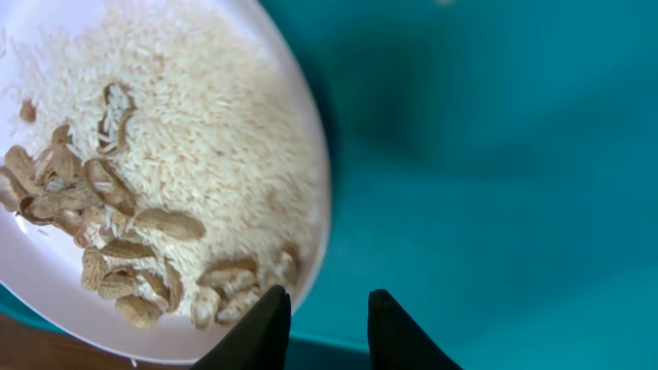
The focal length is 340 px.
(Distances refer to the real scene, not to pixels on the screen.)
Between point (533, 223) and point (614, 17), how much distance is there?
0.244 feet

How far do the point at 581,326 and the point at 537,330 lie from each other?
17mm

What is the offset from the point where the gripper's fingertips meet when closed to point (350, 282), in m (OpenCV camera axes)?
(0.010, 0.011, 0.059)

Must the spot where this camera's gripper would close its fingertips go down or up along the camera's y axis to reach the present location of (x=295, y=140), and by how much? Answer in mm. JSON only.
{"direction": "up", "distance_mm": 51}

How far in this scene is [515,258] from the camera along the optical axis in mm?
137

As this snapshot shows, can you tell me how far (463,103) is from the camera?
123 millimetres

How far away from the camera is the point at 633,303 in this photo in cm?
13.3

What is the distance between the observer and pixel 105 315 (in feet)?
0.58

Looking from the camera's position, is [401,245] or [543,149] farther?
[401,245]

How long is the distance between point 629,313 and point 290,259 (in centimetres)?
14.1

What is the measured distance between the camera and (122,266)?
16.6 centimetres

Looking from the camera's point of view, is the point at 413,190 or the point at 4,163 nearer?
the point at 413,190

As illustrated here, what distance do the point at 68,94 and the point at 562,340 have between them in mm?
239

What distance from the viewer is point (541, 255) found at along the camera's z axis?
0.13 metres

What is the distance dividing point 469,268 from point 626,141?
7.3 cm

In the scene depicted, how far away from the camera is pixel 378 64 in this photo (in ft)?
0.41

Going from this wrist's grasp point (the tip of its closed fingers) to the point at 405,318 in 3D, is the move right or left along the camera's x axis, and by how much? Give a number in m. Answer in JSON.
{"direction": "right", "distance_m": 0.018}

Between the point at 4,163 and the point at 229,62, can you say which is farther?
the point at 4,163

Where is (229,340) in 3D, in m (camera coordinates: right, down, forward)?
(-0.019, 0.030, 0.064)

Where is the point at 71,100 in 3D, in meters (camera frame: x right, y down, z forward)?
(-0.112, -0.037, 0.142)

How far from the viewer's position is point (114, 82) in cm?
13.5

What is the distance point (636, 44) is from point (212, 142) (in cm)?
15.3

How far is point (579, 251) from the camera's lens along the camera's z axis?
0.13m

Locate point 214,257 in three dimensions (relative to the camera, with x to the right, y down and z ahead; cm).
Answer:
(-5.3, 3.2, 15.1)

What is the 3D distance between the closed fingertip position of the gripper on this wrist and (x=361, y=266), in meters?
0.06
